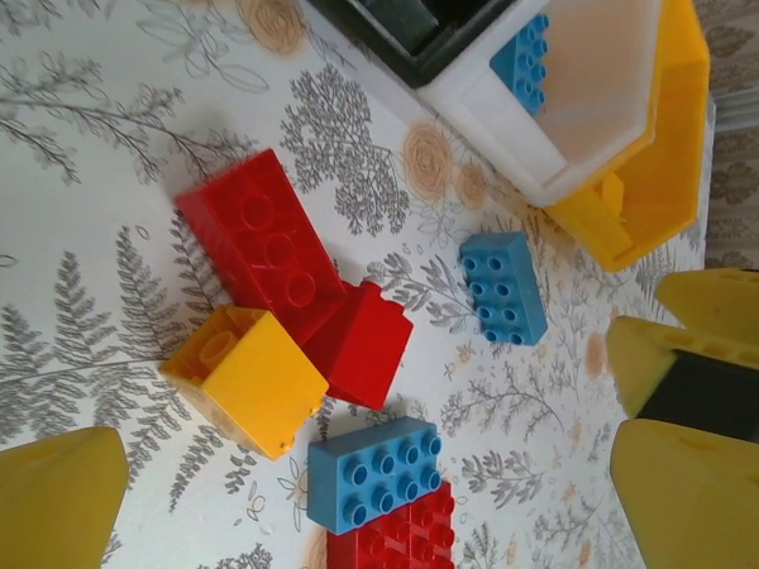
(1) If objects are stored in an array ordered by image column, with index 0 at the left, which gets the last index: the yellow lego at 240,369 or the blue brick at 372,471?
Solution: The blue brick.
(2) If this photo were printed on thin paper and viewed through the back against a light, would the yellow lego at 240,369 appear to the right or left of the blue brick at 372,471?
Solution: Right.
(3) Suppose the gripper picks items starting from the bottom of the frame and working up. Which of the blue brick at 372,471 or the yellow lego at 240,369 does it pick second?
Solution: The yellow lego.
